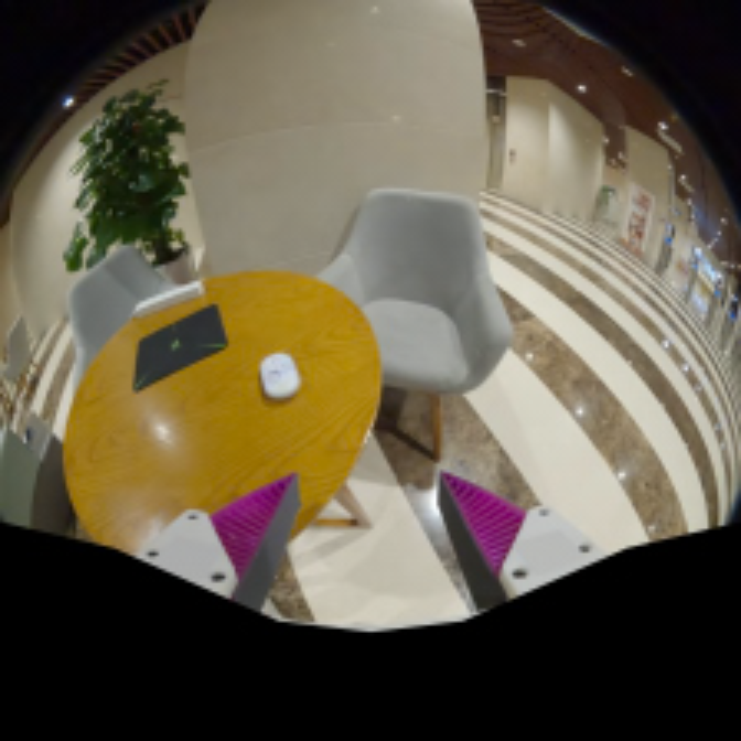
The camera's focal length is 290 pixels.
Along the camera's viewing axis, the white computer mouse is 455 mm out.
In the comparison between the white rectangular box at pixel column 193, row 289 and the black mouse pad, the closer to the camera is the black mouse pad.
